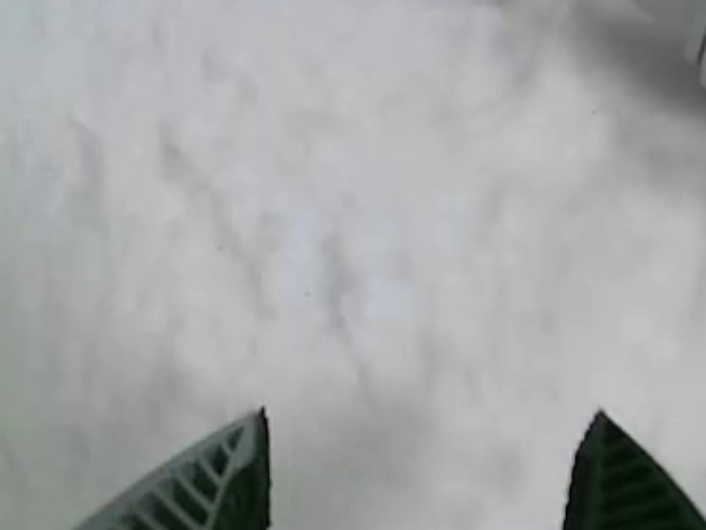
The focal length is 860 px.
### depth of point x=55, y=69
188 mm

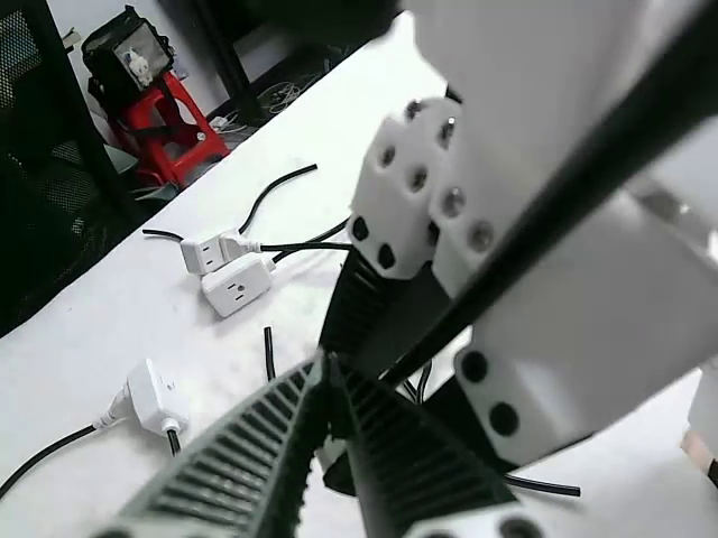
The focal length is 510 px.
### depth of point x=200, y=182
472 mm

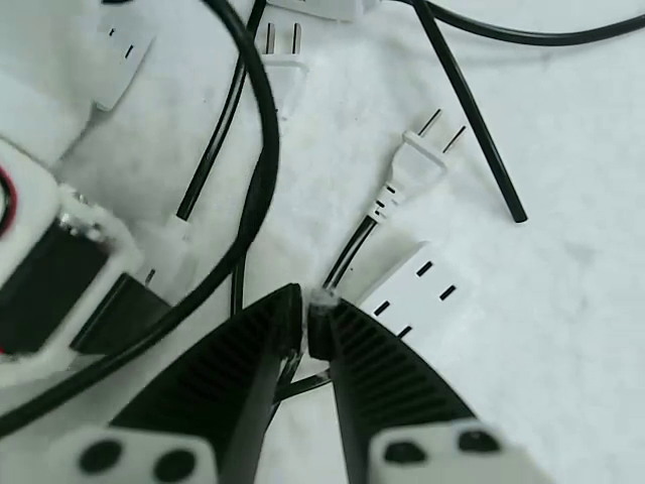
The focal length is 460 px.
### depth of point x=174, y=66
221 mm

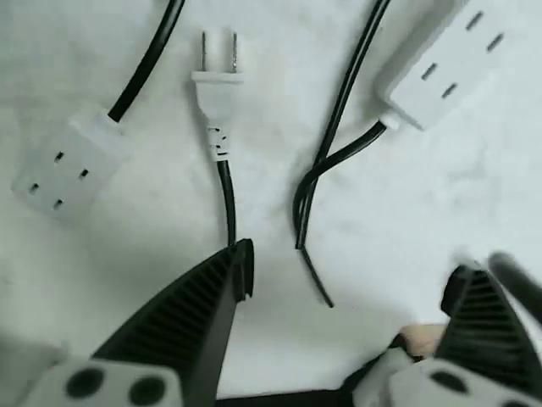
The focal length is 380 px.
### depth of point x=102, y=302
234 mm

